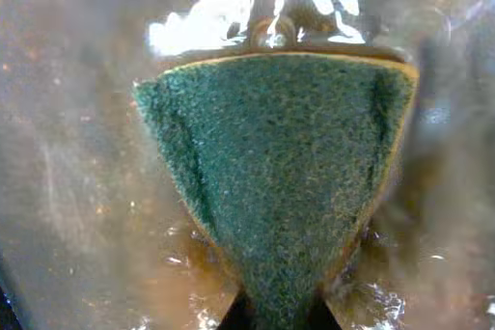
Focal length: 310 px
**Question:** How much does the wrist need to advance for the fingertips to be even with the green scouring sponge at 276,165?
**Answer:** 0.5 cm

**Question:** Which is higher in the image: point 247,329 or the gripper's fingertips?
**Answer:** the gripper's fingertips

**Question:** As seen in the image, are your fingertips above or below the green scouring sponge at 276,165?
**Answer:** below

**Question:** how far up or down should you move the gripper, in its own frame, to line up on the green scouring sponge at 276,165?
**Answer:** 3.8 cm up

